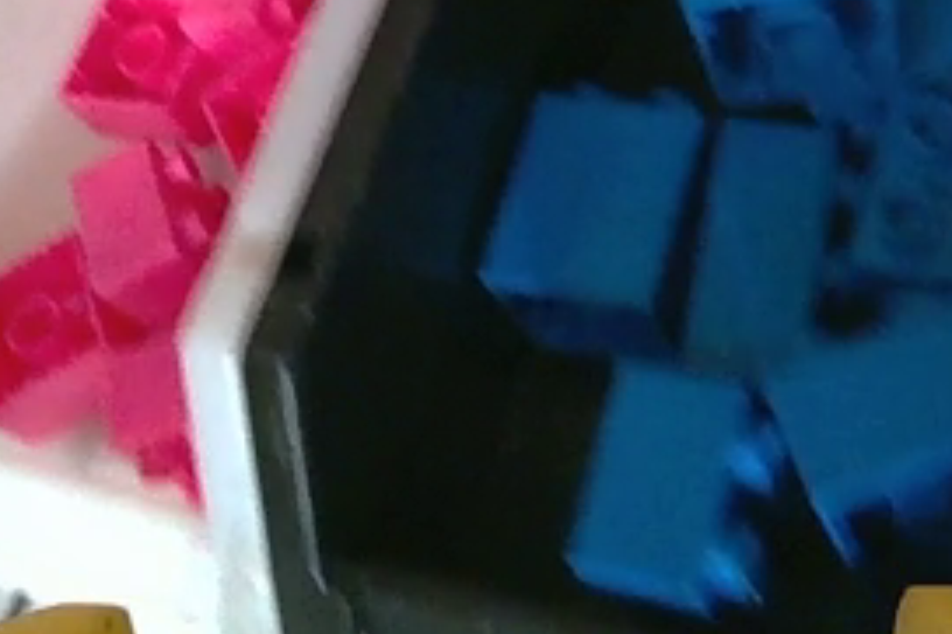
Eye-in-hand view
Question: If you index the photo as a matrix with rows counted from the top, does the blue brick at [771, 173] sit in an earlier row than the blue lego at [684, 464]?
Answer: Yes

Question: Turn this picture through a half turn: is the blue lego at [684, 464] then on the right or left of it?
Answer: Left

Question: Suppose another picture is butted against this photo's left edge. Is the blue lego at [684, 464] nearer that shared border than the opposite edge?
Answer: No

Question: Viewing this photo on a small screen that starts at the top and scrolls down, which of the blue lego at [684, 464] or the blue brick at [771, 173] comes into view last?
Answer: The blue lego

